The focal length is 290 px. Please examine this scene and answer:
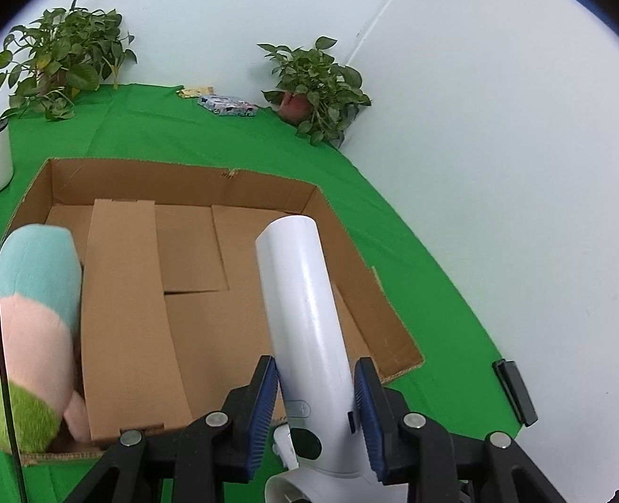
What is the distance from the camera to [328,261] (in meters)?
0.47

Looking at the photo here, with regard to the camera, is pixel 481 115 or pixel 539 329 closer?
pixel 539 329

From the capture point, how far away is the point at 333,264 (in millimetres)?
458

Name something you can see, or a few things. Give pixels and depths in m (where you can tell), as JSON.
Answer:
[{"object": "open cardboard box", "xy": [200, 182], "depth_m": 0.416}, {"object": "green cloth", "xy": [432, 291], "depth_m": 0.616}, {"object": "pastel plush toy", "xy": [30, 330]}, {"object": "white hair dryer", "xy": [308, 339], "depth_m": 0.105}]

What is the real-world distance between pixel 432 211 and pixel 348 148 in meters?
0.46

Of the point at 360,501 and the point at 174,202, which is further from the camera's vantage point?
the point at 174,202

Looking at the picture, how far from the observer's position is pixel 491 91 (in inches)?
23.87

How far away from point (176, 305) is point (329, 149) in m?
0.90

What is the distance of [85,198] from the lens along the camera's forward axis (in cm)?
32.7

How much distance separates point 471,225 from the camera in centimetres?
68.2

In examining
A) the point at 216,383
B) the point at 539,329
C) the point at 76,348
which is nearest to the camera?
the point at 76,348

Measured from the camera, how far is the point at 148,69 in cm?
81.4

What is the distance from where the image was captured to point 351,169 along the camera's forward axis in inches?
38.57

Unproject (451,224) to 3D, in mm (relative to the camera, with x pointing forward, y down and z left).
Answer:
(736, -83, -388)

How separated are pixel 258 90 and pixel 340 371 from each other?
49.51 inches

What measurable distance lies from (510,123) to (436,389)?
67.4 cm

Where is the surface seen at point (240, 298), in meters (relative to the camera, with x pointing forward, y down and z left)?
(0.351, 0.057, 0.086)

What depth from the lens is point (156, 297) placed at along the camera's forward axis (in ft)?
0.74
